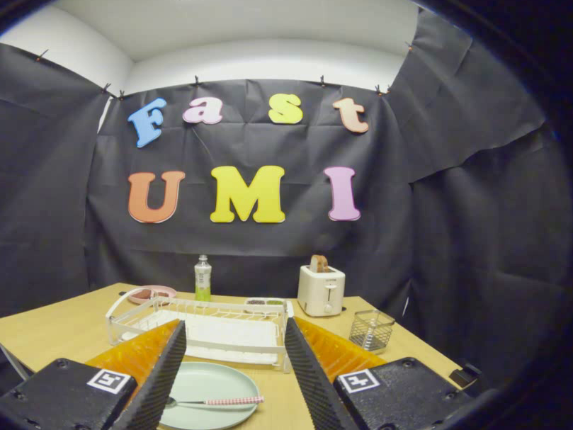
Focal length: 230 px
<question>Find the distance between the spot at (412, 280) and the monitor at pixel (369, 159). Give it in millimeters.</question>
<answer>Not visible</answer>
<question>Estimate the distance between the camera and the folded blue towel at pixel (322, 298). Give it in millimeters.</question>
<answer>Not in frame</answer>
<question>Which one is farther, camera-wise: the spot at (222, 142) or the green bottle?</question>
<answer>The spot at (222, 142)</answer>
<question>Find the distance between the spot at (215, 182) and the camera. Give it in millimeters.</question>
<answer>Around 1051 mm</answer>
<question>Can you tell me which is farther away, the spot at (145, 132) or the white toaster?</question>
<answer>The spot at (145, 132)</answer>
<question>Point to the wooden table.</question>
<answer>(62, 330)</answer>
